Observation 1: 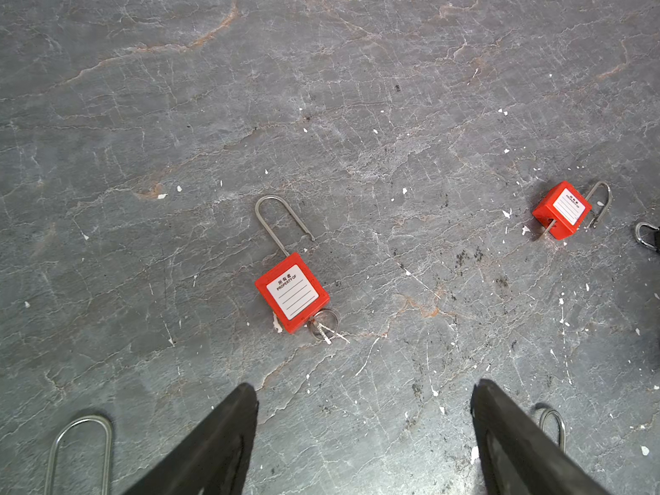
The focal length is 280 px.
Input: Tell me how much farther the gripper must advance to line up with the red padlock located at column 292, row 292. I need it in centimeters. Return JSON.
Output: {"result_cm": 11.5}
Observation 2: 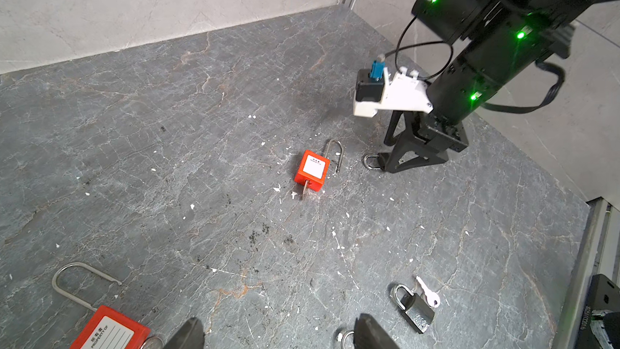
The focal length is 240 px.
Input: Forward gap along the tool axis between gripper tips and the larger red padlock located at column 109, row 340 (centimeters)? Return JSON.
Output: {"result_cm": 7.2}
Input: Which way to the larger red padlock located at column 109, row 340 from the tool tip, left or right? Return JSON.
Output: {"result": "left"}
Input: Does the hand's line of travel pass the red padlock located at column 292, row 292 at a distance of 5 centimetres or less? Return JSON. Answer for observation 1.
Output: {"result": false}
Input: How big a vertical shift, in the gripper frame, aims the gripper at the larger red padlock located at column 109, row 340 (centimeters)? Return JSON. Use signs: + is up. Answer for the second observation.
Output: {"up_cm": -10.7}
